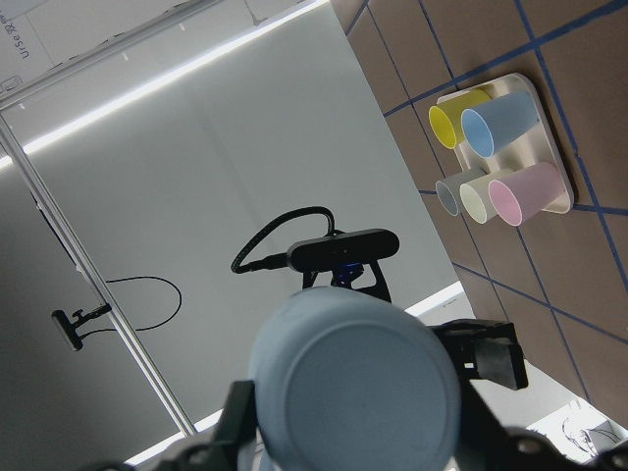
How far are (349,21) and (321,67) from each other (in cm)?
103.6

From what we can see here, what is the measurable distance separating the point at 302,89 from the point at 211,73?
42.8 centimetres

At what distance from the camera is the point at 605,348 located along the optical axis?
0.778 meters

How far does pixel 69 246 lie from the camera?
1154mm

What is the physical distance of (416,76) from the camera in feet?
3.089

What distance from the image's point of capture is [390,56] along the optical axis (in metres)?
1.019

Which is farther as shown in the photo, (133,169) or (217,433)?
(133,169)

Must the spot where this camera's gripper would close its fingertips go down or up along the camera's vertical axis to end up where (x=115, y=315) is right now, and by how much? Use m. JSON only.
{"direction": "down", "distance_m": 0.160}

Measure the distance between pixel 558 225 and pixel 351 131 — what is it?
61.84 inches

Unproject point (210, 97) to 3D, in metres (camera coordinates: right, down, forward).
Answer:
(-0.510, -0.629, 2.114)

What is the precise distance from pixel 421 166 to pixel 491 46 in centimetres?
54.7

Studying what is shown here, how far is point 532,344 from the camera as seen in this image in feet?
3.613

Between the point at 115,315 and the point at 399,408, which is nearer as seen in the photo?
the point at 399,408

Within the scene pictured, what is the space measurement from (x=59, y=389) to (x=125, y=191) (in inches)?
39.91

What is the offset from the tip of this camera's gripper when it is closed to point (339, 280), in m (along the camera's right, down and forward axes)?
(0.004, -0.023, 0.191)

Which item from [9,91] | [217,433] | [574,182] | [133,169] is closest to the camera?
[217,433]

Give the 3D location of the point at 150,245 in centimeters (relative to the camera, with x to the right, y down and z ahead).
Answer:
(-81.4, 6.4, 218.0)

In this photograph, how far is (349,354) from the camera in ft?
0.421

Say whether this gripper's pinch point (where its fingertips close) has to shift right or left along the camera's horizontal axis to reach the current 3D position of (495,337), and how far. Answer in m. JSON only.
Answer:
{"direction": "right", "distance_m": 0.086}

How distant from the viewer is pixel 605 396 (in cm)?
86.9

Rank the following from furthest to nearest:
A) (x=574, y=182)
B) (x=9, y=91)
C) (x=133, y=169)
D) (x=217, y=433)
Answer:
(x=133, y=169), (x=9, y=91), (x=574, y=182), (x=217, y=433)

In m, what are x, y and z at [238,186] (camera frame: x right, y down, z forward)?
(-0.391, -0.220, 2.186)

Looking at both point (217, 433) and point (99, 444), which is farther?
point (99, 444)

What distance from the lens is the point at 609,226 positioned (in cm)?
60.9

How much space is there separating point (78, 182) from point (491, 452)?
91.57 inches

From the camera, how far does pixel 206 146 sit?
7.031ft

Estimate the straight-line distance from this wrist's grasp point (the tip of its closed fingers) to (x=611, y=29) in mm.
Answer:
486
